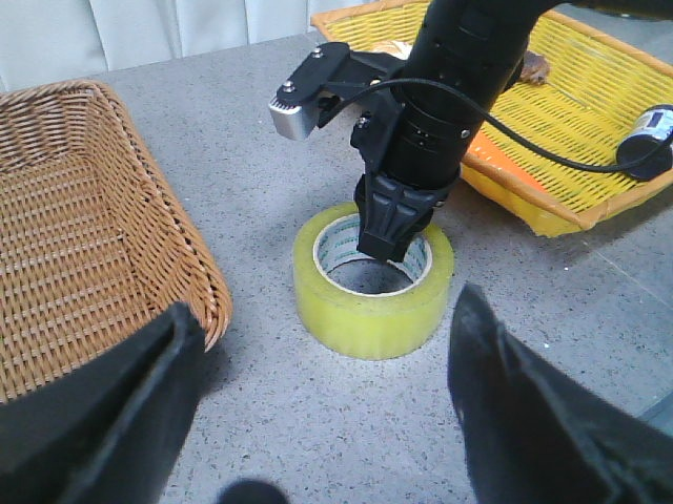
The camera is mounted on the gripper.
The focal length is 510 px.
Between point x=199, y=86 and the tape near x=369, y=305, the nearer to the camera turns out to be the tape near x=369, y=305.
Comparing point x=351, y=322 with point x=605, y=49, the object at greater depth is point x=605, y=49.
Point x=141, y=455 lies at roughly 0.082 meters from the camera.
The tape near x=369, y=305 lies at a distance from point x=605, y=49 of about 0.456 meters.
From the camera's viewpoint, the closer of point x=53, y=133 and point x=99, y=338 is point x=99, y=338.
